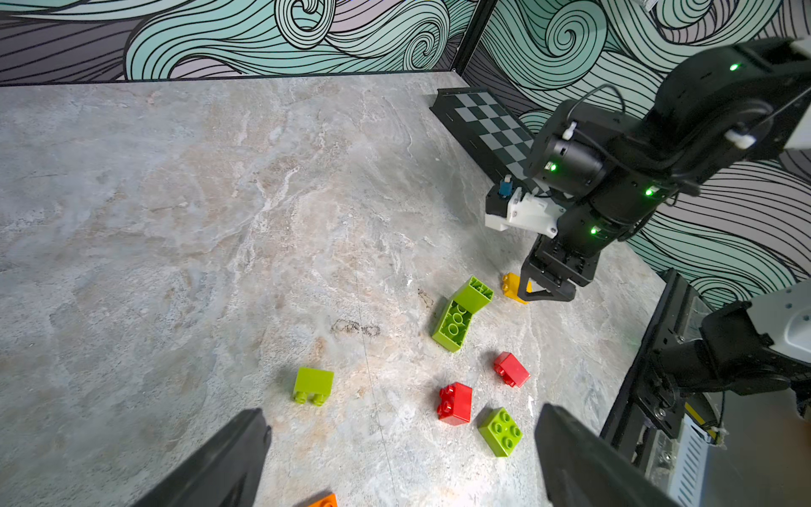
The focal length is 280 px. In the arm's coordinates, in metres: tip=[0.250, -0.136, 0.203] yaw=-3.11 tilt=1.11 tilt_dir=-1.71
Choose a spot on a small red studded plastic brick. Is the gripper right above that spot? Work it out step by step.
Small red studded plastic brick: pixel (508, 366)
Spot straight below the gripper: (328, 451)
Offset right in the image ≈ 0.194 m
Offset up in the image ≈ 0.079 m
Image right, in the arm's axes = (cos(yaw), sin(yaw)) = (cos(-3.11), sin(-3.11)) = (-1.000, -0.032)
Image up, in the arm's axes = (-sin(yaw), cos(yaw)) = (0.032, -1.000)
Move = offset right × image right + offset up × image up = 0.194 × (-1.000, -0.032) + 0.079 × (0.032, -1.000) = (-0.191, -0.085) m
Goal = tip + move = (0.250, -0.136) + (-0.191, -0.085) = (0.059, -0.221) m
Length of the move = √((-0.191)² + (-0.085)²) = 0.209 m
Lined up (within 0.02 m)? 0.209 ≥ 0.02, so no
